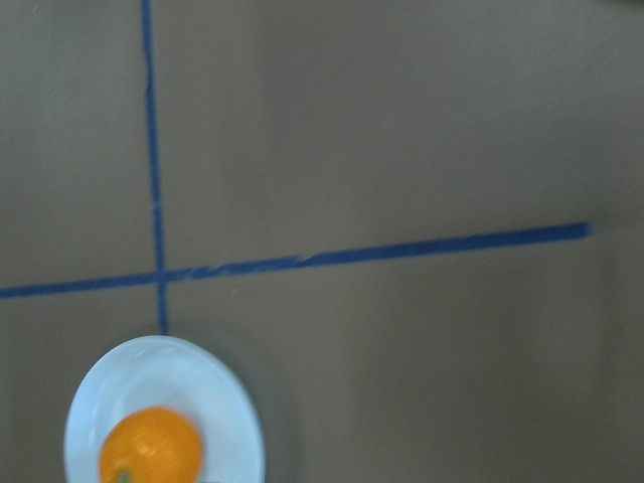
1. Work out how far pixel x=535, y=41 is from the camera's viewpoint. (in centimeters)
31
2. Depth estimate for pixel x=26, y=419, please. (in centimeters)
44
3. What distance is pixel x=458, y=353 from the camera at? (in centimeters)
32
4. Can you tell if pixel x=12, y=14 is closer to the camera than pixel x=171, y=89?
No
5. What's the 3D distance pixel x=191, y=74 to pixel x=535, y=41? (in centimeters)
27
